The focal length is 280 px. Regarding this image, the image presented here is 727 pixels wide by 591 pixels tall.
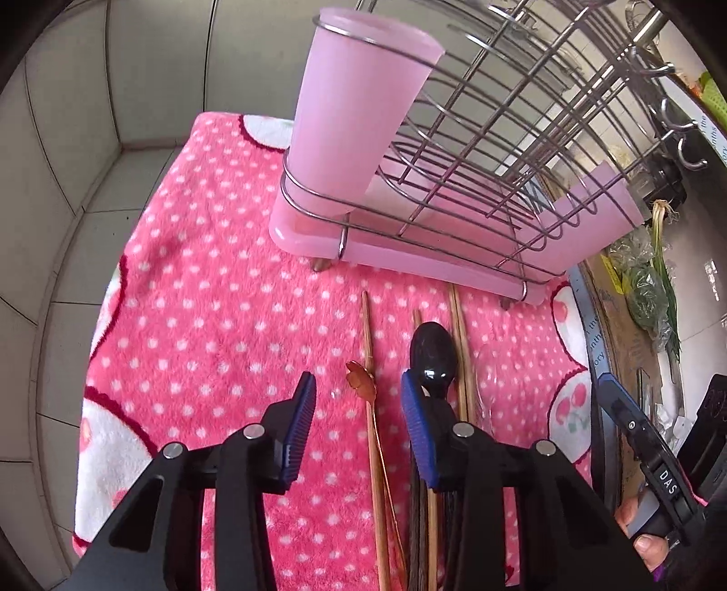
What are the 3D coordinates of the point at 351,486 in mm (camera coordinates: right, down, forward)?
(-6, 115, 155)

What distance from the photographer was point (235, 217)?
197mm

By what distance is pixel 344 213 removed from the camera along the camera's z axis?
0.181 m

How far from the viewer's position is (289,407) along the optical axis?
9.3 cm

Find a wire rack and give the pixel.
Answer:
(477, 150)

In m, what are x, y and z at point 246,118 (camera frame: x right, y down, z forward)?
(-0.123, -0.204, 0.232)

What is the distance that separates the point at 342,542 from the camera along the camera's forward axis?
0.443 feet

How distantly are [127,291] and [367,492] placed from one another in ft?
0.697

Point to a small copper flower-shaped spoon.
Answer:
[361, 384]

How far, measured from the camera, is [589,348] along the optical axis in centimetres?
34.2

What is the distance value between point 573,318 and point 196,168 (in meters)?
0.461

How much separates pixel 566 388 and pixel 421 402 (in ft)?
0.882

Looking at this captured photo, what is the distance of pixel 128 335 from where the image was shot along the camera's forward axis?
0.135 meters

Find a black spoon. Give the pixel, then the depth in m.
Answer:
(432, 355), 0.193 m

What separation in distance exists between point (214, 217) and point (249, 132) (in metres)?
0.114

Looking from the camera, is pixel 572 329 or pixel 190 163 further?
pixel 572 329

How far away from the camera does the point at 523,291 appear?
0.753ft

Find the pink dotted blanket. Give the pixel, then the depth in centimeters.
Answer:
(204,296), 16.9 centimeters

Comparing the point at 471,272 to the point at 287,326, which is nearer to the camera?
the point at 287,326

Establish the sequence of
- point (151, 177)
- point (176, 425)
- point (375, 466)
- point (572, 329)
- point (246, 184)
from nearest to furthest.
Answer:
point (176, 425) → point (375, 466) → point (246, 184) → point (572, 329) → point (151, 177)

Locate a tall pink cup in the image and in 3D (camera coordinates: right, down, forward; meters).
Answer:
[358,105], at (-0.001, -0.093, 0.103)

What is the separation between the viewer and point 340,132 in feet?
0.390
